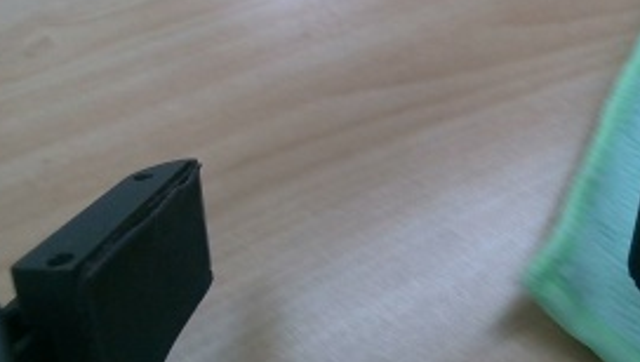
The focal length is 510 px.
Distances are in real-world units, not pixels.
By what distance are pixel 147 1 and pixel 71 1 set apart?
0.025m

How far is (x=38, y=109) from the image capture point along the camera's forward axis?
160 millimetres

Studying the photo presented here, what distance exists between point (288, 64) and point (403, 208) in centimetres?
5.9

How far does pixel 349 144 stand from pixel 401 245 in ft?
0.109

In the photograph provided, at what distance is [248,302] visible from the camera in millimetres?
123

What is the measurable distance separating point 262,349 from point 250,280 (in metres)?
0.017

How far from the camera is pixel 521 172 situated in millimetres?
130

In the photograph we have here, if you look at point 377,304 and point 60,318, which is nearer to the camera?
point 60,318

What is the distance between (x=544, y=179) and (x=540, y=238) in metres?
0.017

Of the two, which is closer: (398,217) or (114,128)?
(398,217)

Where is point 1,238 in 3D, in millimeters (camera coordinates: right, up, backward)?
(-80, -15, -140)

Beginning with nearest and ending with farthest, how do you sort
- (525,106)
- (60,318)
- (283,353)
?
(60,318) → (283,353) → (525,106)

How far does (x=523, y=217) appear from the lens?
12.4cm

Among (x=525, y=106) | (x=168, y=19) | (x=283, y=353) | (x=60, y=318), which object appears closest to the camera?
(x=60, y=318)

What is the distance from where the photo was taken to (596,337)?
10.7 cm

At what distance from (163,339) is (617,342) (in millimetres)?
95

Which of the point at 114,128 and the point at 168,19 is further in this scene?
the point at 168,19

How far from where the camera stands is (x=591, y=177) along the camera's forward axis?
127 millimetres

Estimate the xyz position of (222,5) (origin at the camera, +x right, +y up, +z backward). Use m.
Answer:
(-0.031, 0.057, -0.174)

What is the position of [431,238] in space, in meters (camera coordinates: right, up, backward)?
(0.028, -0.014, -0.124)

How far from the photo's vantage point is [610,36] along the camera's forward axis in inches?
5.90

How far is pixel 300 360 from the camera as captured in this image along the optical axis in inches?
4.51

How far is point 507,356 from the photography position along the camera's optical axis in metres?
0.108
